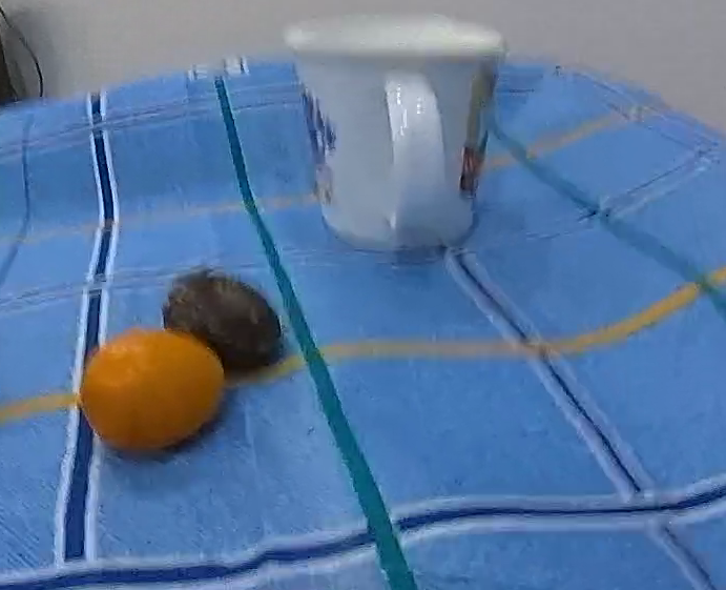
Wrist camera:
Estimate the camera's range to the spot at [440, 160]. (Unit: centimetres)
24.3
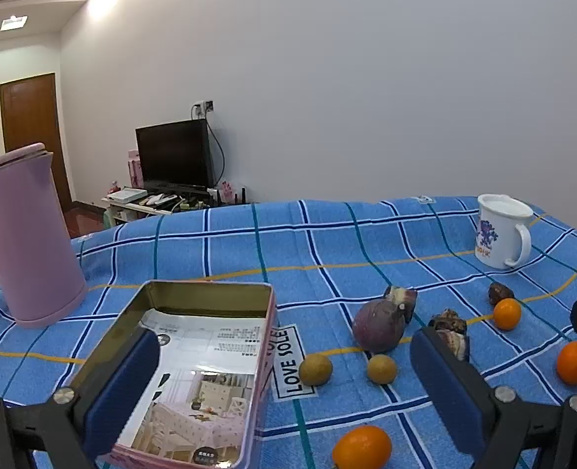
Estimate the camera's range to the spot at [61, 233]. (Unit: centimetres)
32.5
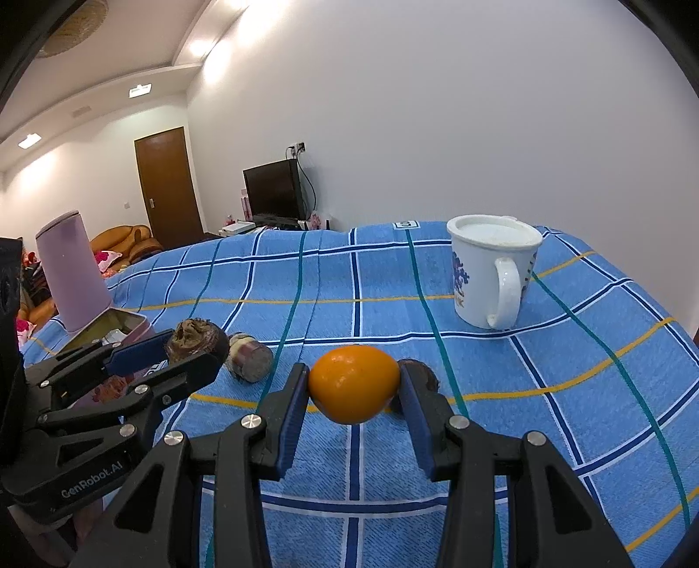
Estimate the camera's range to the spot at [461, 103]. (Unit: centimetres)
85.7
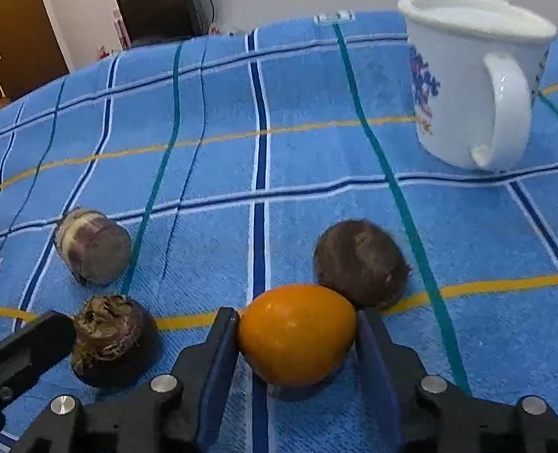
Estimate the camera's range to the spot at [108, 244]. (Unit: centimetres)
17.0
